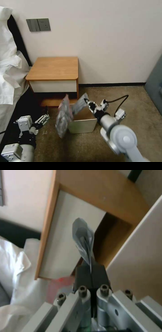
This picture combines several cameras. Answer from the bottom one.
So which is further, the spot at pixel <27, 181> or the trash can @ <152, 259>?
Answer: the spot at pixel <27, 181>
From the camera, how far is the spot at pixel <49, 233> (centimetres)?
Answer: 35.9 centimetres
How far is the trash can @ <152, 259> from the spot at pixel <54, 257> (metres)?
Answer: 0.332 metres
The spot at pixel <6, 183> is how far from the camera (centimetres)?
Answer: 57.4 centimetres
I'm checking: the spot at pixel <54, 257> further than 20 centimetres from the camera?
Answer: yes
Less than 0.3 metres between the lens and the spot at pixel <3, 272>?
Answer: no
